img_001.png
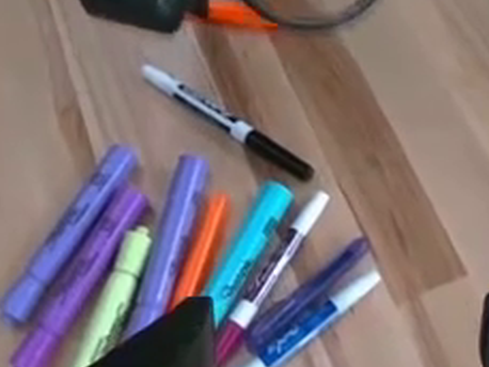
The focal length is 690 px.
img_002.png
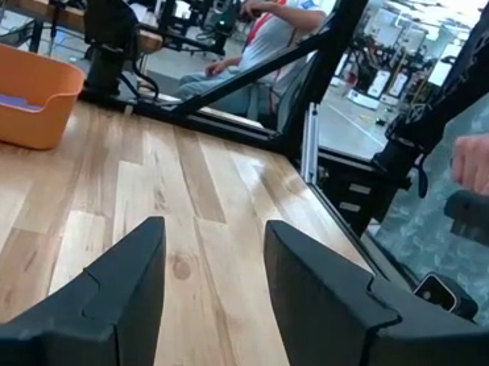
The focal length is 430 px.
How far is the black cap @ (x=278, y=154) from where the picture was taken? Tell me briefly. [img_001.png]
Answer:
413 mm from the camera.
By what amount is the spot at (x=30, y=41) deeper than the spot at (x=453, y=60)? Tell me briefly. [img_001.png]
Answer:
The gap is 65 mm.
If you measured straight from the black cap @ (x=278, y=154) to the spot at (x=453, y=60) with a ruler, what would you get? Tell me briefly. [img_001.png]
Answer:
Close to 128 mm.
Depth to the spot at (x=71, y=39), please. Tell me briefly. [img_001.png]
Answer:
Around 492 mm.
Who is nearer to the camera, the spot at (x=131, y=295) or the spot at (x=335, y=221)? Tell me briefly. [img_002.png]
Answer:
The spot at (x=131, y=295) sits closer.
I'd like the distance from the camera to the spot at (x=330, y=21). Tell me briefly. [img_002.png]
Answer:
Approximately 739 mm.
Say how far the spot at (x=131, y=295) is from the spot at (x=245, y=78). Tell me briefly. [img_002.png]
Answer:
The distance is about 709 mm.
